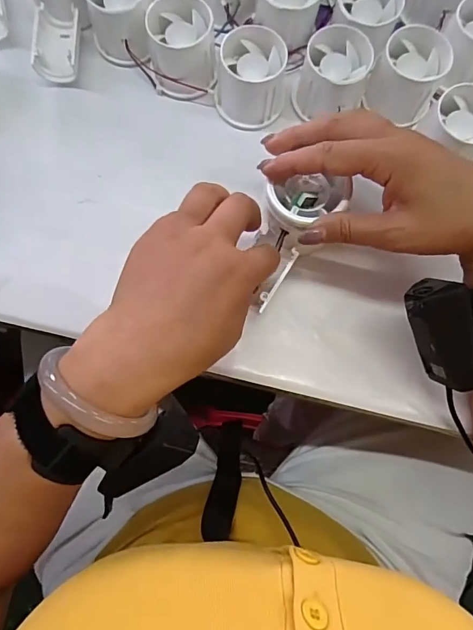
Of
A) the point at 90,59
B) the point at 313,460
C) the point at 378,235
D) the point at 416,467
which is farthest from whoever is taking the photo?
the point at 313,460

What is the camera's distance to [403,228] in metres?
0.243

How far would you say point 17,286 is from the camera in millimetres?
325

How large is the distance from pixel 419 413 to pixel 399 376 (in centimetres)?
2.9

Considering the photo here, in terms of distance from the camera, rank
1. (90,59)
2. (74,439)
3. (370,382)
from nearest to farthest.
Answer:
(74,439) < (370,382) < (90,59)

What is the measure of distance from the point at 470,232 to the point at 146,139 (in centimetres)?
25.3

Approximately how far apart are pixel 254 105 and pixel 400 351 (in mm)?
224

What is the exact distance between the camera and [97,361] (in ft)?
0.693

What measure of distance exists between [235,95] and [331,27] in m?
0.089

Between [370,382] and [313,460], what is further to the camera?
[313,460]

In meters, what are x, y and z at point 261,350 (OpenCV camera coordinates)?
(0.019, 0.027, 0.317)

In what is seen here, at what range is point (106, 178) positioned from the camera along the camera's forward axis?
34.2cm

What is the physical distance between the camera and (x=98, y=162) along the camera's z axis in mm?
341

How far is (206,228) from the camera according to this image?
0.773 feet

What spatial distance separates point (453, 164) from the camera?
9.04 inches

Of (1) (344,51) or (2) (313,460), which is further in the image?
(2) (313,460)

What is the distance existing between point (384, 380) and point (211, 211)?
0.181 m

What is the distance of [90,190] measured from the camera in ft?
1.115

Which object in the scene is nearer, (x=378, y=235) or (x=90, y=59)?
(x=378, y=235)

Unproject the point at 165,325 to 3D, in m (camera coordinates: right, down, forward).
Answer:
(-0.037, 0.005, 0.213)

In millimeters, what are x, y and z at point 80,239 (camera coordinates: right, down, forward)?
(-126, -61, 336)

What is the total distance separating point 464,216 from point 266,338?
15.4 cm

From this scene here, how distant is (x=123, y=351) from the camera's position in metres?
0.211
